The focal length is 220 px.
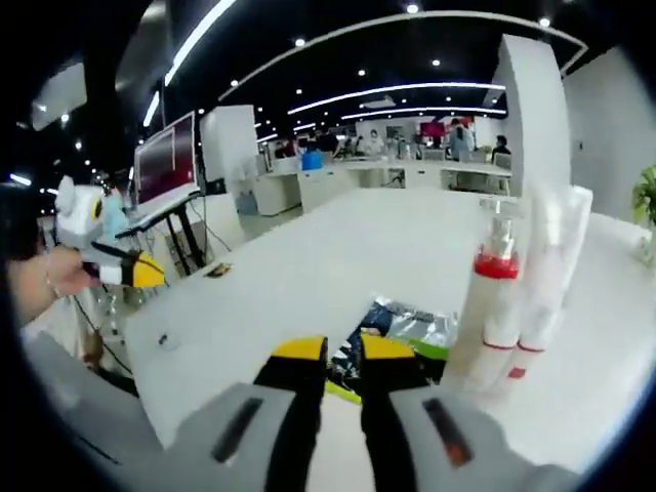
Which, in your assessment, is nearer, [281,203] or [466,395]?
[466,395]

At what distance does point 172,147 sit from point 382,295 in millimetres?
725

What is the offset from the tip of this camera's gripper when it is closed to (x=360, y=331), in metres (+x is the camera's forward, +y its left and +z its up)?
(0.121, -0.014, -0.057)

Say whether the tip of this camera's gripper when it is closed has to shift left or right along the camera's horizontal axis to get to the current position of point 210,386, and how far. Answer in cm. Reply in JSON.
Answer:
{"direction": "left", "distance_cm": 16.4}

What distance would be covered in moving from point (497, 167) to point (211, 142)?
5.325 meters

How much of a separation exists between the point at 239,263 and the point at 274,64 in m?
3.827

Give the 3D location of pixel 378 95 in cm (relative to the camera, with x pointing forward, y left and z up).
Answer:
(476.4, -104.3, 390.2)

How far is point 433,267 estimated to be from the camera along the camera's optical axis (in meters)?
0.360

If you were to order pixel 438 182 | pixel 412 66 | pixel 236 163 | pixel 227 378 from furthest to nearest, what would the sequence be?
pixel 236 163 → pixel 412 66 → pixel 438 182 → pixel 227 378

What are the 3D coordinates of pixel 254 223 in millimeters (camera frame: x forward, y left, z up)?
(3427, 1439, 284)

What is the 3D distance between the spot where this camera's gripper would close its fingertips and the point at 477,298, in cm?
9.4

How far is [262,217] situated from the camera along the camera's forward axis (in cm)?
374.0

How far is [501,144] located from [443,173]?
222.1 centimetres

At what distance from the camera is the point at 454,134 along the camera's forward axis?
10.808ft

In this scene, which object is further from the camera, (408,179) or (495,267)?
(408,179)

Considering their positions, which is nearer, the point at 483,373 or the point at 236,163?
the point at 483,373

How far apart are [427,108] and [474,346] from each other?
6182mm

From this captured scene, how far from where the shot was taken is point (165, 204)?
1.304 ft

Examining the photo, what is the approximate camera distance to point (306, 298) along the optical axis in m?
0.327

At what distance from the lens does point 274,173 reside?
11.110 ft

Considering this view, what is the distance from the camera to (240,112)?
12.736ft

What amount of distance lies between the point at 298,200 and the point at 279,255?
3666 millimetres

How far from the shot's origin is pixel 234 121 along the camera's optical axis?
3814 millimetres

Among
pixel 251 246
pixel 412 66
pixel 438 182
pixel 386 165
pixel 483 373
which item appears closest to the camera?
pixel 483 373

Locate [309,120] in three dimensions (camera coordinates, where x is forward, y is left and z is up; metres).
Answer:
(5.334, 0.870, 3.389)

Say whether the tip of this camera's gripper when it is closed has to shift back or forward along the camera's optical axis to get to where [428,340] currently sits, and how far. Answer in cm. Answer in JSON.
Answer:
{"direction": "forward", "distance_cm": 8.5}

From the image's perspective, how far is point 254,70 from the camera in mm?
2632
